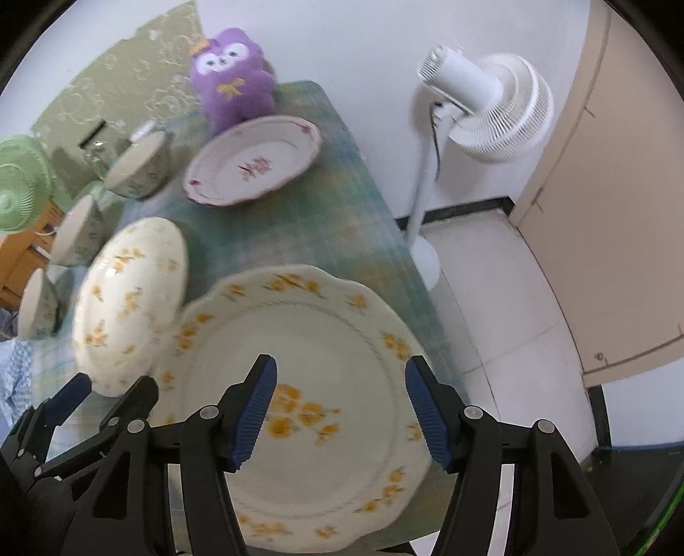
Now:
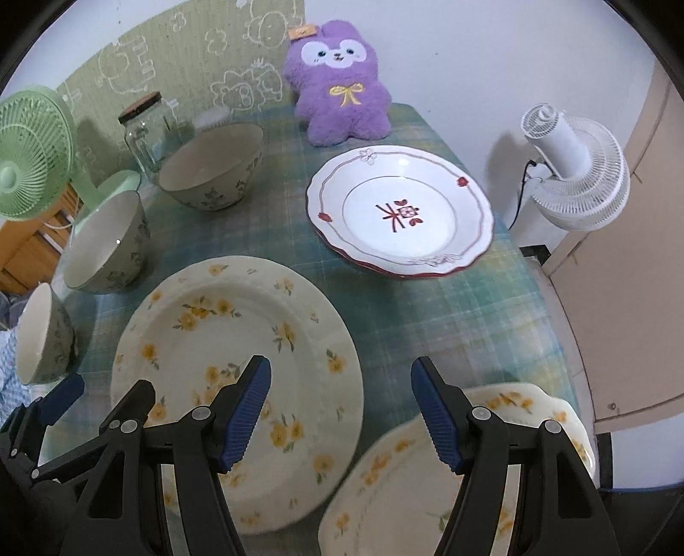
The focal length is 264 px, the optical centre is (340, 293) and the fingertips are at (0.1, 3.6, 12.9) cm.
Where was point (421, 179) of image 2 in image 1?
[278, 138]
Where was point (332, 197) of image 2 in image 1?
[206, 168]
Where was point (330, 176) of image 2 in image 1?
[206, 154]
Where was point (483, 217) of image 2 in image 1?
[311, 149]
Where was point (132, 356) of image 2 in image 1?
[87, 297]
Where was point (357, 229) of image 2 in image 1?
[220, 185]
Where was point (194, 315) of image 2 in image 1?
[122, 262]
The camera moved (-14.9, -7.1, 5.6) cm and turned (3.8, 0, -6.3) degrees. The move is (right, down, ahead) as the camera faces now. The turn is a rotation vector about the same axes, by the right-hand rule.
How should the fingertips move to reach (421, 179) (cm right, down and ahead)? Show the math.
Match in image 1: (278, 138)
Lens distortion: too large to triangulate
Depth ≈ 26.2 cm
Right of the camera ≈ 8.9 cm
Down from the camera ≈ -12.5 cm
Offset = (right, down, depth) − fingertips = (8.9, -12.5, 26.2) − (0.1, 3.6, 12.9) = (8.8, -16.1, 13.3) cm
Between the fingers? no
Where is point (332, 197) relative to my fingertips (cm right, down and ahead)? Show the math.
Match in image 1: (206, 168)
Lens distortion: too large to triangulate
Depth ≈ 24.1 cm
Right of the camera ≈ -0.7 cm
Down from the camera ≈ -9.1 cm
Offset = (right, down, depth) − fingertips = (-0.7, -9.1, 24.1) − (0.1, 3.6, 12.9) = (-0.8, -12.7, 11.2) cm
Between the fingers? no
